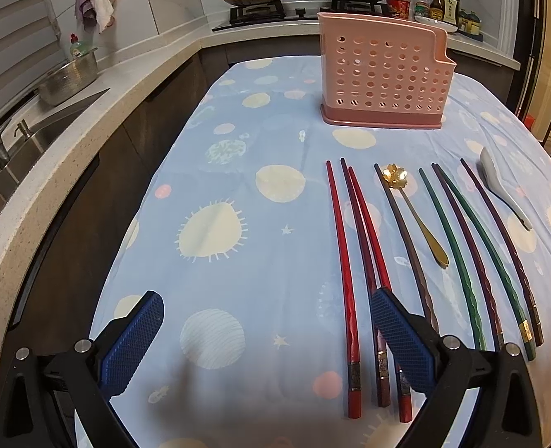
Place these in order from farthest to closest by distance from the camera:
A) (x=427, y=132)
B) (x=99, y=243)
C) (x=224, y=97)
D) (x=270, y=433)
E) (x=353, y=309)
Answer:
(x=224, y=97) → (x=99, y=243) → (x=427, y=132) → (x=353, y=309) → (x=270, y=433)

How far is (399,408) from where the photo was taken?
0.121 meters

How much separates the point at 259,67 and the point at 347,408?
58.2 cm

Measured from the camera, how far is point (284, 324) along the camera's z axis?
0.171 m

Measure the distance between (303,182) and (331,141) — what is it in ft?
0.263

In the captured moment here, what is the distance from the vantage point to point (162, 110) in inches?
20.82

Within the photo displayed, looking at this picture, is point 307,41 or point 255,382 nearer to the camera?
point 255,382

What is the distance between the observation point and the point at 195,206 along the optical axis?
9.75 inches

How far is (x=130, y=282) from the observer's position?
200 millimetres

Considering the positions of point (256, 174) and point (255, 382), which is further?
point (256, 174)

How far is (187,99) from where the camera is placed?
65.6 centimetres

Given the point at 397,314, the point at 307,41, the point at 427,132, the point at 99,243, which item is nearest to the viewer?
the point at 397,314

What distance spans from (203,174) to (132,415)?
25.2 centimetres

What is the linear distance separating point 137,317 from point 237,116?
33.3cm

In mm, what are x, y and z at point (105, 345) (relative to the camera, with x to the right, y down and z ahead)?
(-56, 42, 65)

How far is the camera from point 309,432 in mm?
121

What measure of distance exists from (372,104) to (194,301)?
30.3cm

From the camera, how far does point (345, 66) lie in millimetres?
252

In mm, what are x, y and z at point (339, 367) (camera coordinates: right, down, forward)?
(44, 96, 147)

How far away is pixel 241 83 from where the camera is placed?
1.447 feet

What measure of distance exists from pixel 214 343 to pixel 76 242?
0.286 m

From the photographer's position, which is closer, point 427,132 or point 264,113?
point 427,132

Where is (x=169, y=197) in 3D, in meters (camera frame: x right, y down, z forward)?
(-0.116, -0.029, 0.260)
